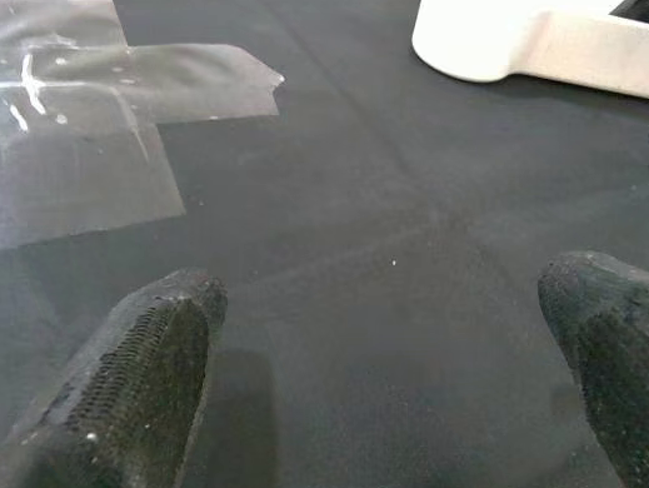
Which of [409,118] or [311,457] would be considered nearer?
[311,457]

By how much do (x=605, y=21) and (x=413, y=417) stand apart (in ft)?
0.762

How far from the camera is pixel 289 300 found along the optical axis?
6.40 inches

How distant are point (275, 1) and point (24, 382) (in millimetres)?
240

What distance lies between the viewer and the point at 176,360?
0.077m

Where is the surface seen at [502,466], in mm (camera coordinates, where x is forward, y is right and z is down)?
(140, 49, 61)

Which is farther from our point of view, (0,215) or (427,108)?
(427,108)

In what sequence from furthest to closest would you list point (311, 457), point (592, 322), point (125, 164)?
point (125, 164), point (311, 457), point (592, 322)

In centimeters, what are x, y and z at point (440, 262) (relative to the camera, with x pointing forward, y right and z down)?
(18.6, 4.3, 0.7)

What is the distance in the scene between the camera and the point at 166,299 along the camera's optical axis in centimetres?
8.1

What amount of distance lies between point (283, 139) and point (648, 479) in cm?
17.5

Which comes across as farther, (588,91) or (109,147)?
(588,91)

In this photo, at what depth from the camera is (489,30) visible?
0.249 m

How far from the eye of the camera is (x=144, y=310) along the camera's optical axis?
78 millimetres

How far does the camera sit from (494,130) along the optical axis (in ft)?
0.818

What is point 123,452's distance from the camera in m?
0.063

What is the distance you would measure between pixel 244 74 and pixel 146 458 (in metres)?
0.201

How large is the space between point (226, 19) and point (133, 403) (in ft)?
0.800

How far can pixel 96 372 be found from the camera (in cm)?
6.7

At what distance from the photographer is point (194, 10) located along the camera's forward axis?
26.3 centimetres

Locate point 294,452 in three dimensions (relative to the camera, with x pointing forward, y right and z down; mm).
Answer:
(132, -7, 53)

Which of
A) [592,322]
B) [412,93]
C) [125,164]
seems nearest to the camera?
[592,322]

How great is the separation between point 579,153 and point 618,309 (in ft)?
0.666
